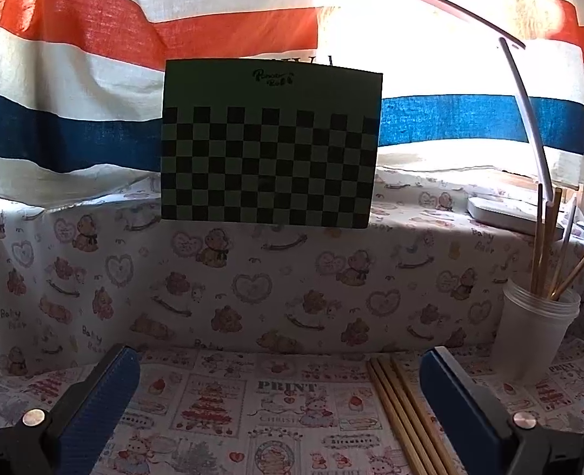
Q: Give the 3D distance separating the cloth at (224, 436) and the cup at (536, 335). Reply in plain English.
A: The cup at (536, 335) lies at a distance from the cloth at (224, 436) of about 30.7 centimeters.
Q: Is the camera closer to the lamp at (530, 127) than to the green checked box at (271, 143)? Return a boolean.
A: False
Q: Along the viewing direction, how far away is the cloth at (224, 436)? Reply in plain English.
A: Along the camera's viewing axis, the cloth at (224, 436) is 21.3 centimeters out.
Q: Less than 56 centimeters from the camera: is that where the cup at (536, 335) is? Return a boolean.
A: True
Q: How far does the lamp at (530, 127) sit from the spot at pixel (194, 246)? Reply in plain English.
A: Measured in 3D, the distance from the spot at pixel (194, 246) to the lamp at (530, 127) is 41.2 centimeters.
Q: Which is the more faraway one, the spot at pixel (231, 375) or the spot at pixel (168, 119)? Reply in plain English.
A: Out of the spot at pixel (231, 375) and the spot at pixel (168, 119), the one further from the camera is the spot at pixel (231, 375).
